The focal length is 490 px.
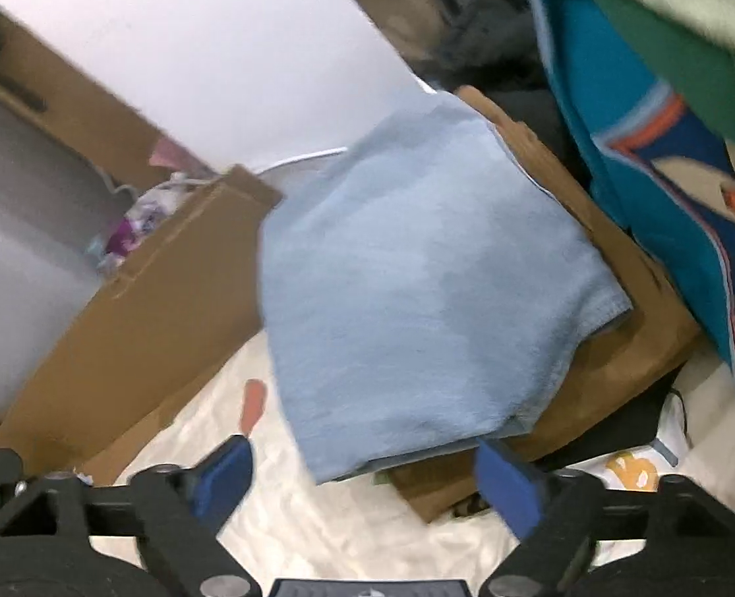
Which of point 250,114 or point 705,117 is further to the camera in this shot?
point 250,114

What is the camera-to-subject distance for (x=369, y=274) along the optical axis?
381mm

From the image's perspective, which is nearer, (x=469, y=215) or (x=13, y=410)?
(x=469, y=215)

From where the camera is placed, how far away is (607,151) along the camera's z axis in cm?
26.5

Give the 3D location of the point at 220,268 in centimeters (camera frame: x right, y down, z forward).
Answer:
(-18.0, -3.8, 57.9)

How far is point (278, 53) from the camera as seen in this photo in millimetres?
451

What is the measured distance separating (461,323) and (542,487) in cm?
23.4

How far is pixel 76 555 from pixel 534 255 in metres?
0.311

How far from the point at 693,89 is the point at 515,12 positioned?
1.474ft

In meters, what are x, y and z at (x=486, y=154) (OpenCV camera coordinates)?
(0.097, -0.119, 0.380)

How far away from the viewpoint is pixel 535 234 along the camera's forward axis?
0.322m

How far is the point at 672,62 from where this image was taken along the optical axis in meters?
0.126

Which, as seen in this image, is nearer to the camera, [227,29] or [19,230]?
[227,29]

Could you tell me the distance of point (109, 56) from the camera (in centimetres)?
39.6

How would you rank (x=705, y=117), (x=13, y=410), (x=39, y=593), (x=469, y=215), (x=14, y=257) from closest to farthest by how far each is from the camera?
(x=39, y=593) → (x=705, y=117) → (x=469, y=215) → (x=14, y=257) → (x=13, y=410)

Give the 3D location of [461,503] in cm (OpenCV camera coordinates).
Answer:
(7.6, 16.5, 36.3)

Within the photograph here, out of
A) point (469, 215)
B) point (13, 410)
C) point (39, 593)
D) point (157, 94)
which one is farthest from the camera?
point (13, 410)

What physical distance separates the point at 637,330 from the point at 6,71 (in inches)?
36.43

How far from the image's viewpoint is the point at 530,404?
273 mm

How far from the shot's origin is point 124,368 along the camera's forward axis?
0.693 meters

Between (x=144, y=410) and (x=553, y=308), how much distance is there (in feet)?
2.442

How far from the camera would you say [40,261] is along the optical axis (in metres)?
0.624

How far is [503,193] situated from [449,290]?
89 mm
